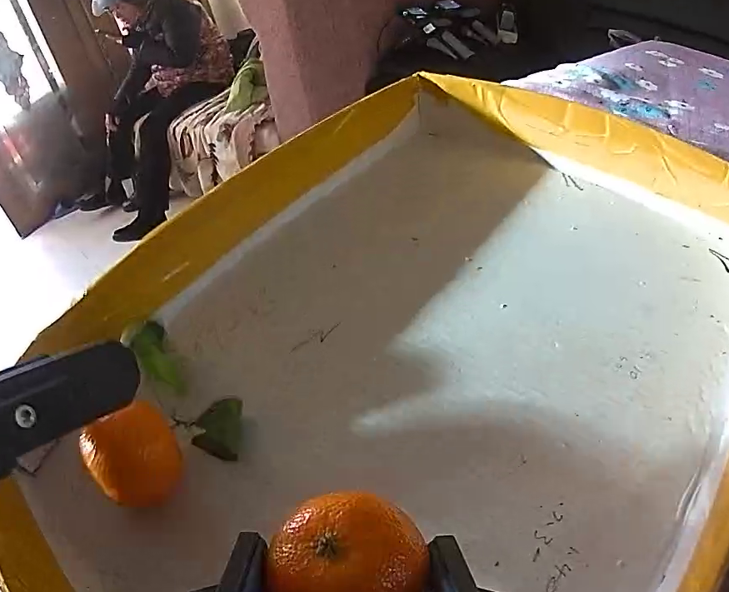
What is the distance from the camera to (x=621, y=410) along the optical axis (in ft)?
0.512

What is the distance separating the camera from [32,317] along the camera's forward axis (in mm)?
1759

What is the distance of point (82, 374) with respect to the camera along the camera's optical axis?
100mm

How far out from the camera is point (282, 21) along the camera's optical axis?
1.075 meters

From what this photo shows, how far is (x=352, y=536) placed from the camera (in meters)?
0.094

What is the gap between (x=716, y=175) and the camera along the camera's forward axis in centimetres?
20.5

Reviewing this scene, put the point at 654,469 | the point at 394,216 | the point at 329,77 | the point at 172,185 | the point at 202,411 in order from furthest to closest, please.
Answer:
the point at 172,185
the point at 329,77
the point at 394,216
the point at 202,411
the point at 654,469

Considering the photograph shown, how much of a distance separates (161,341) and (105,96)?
2953 mm

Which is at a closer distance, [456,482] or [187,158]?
[456,482]

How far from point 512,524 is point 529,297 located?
0.096 meters

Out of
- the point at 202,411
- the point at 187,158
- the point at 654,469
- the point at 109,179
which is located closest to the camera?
the point at 654,469

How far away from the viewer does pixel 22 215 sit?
2420 mm

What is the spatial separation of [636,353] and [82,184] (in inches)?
121.84

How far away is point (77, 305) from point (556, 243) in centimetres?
20.6

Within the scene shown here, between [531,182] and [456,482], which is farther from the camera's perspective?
[531,182]

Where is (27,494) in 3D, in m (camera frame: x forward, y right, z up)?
(0.161, -0.136, -0.072)

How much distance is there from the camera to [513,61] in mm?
1219

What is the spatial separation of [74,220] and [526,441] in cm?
271.4

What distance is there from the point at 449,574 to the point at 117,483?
0.104m

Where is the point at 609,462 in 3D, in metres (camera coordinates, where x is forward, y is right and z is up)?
(0.143, 0.079, -0.049)

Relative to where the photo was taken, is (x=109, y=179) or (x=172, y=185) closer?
(x=172, y=185)

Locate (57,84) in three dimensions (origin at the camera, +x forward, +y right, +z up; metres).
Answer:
(2.306, -1.629, 1.283)

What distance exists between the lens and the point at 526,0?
1315mm
